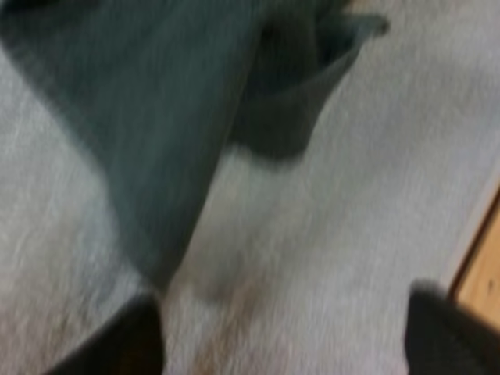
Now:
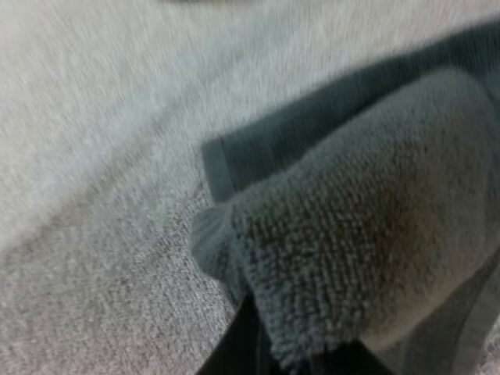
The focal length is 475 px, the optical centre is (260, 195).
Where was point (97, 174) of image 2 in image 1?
out of view
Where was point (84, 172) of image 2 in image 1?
out of view
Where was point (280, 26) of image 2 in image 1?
out of view
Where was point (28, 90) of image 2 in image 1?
out of view
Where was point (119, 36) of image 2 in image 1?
out of view
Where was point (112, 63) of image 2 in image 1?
out of view
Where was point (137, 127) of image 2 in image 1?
out of view
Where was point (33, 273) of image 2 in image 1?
out of view
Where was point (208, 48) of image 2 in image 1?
out of view
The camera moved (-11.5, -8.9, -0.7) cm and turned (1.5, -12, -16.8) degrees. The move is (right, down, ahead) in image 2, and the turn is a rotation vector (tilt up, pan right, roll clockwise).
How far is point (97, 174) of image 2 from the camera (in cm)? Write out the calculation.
Same point in image 1: out of view, so can't triangulate
Depth by eye ≈ 29.6 cm
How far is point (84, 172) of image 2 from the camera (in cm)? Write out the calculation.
Same point in image 1: out of view, so can't triangulate
Depth by eye ≈ 29.6 cm
